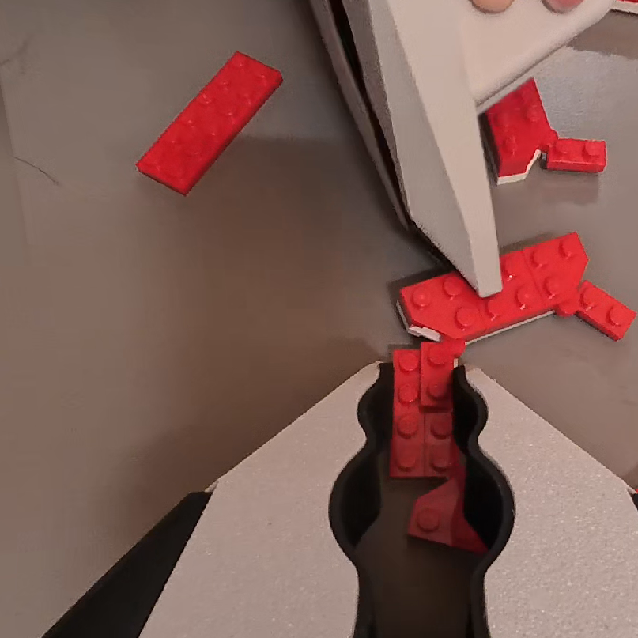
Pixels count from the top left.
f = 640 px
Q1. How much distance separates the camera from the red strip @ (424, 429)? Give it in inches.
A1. 6 in

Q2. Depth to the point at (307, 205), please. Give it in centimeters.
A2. 19 cm

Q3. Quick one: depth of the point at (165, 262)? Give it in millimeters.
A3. 185 mm

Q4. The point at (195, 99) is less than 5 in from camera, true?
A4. no

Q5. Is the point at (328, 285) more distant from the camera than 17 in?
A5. no

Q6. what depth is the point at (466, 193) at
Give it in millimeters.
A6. 136 mm

